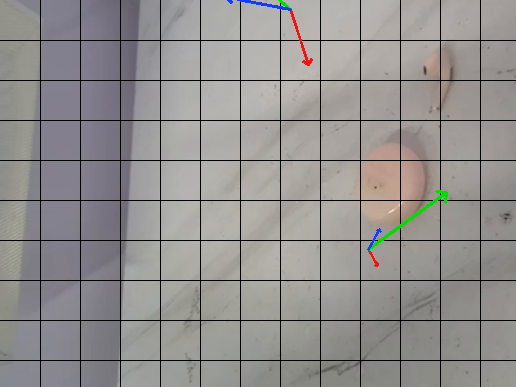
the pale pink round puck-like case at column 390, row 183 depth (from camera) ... 28 cm
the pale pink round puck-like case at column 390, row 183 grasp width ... 5 cm
